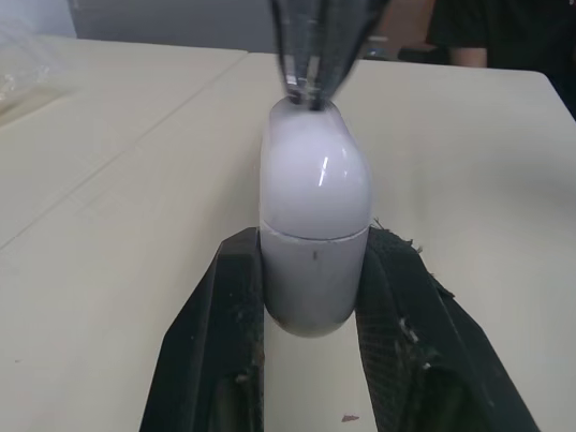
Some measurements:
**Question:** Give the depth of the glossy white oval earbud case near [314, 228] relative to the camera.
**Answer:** 71 mm

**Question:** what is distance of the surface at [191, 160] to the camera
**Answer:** 346 mm

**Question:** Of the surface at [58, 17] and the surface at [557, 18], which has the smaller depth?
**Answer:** The surface at [58, 17]

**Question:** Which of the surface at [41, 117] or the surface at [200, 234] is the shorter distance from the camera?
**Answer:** The surface at [200, 234]

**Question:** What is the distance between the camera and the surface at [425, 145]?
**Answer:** 357 mm

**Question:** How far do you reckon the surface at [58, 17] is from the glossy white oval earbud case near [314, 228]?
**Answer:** 840 mm

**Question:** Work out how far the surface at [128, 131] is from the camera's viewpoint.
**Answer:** 389 mm

